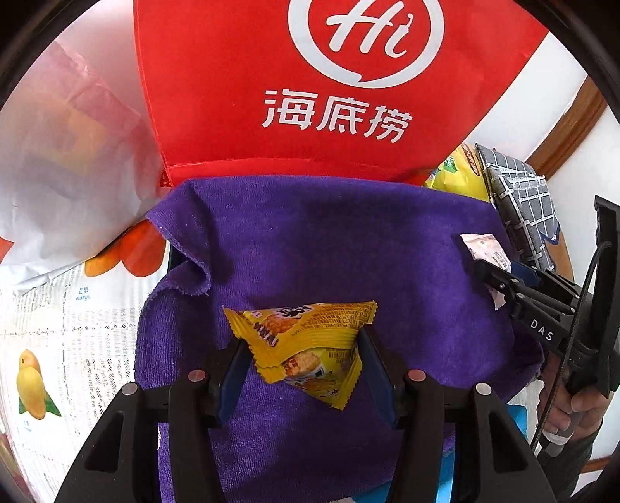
Input: depth from camera for the purple towel at [329, 240]
Reply in plain English.
Output: 18.0 centimetres.
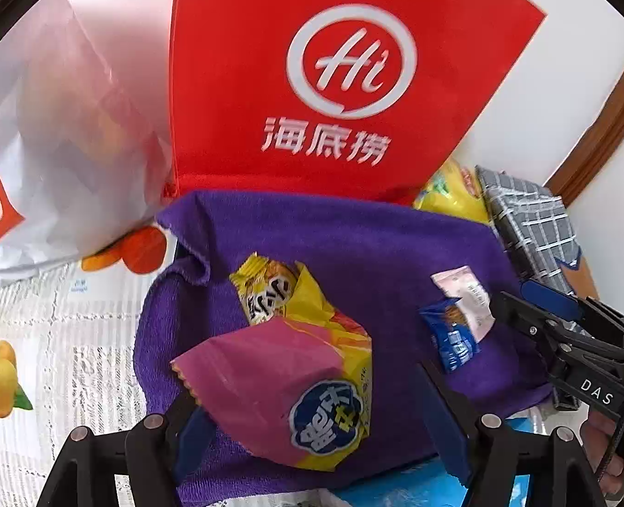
Input: depth from camera for the point at [113, 271]
Reply in plain English.
Output: 18.6 centimetres.
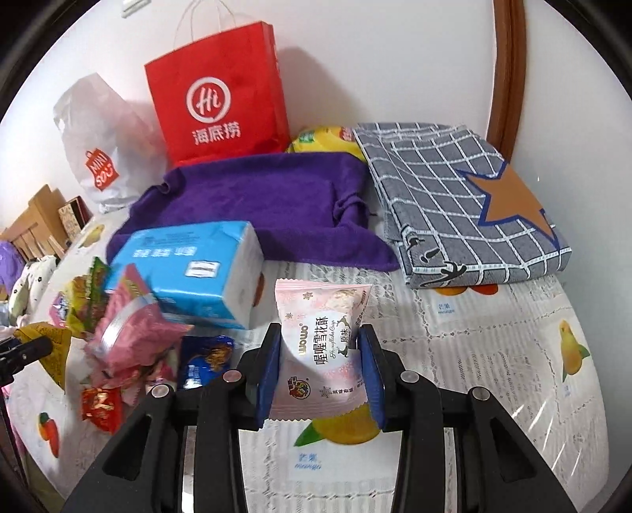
Input: depth from camera for the point at [196, 414]
Reply in plain English.
Output: 6.2 centimetres.
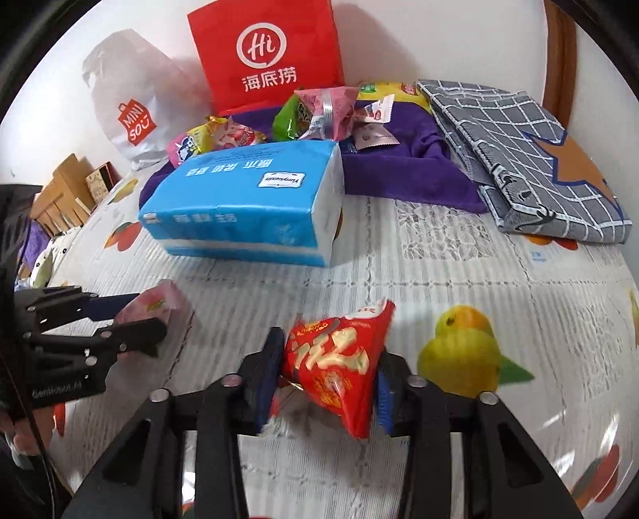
Input: depth from camera for the red snack packet at [335, 367]
Reply in plain English.
Output: 8.4 centimetres.
